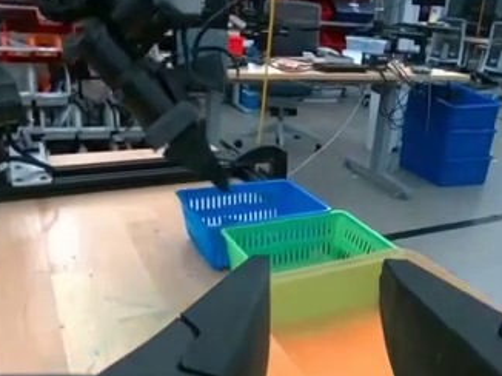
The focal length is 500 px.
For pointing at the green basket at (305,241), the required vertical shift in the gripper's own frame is down.
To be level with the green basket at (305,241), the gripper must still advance 40.3 cm.
